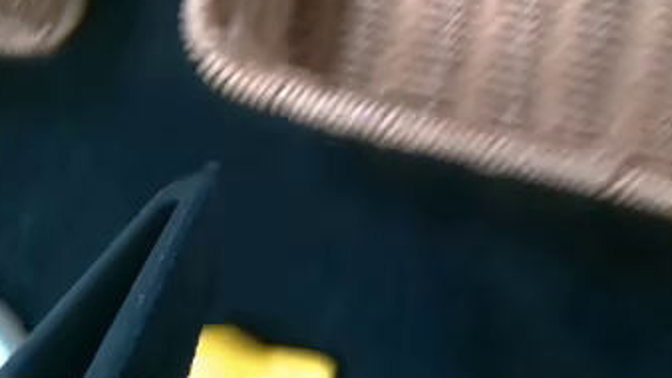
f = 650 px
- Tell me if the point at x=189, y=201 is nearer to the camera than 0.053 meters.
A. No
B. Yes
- A
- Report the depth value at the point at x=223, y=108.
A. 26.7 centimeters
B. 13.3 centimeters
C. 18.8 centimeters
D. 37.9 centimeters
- A
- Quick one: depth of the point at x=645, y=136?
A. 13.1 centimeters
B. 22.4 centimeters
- B
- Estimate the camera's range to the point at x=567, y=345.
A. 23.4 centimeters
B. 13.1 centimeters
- A
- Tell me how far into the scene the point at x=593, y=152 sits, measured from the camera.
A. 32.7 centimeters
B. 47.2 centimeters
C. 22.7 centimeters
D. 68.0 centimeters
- C
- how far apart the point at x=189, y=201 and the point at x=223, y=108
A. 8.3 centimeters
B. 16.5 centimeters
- B
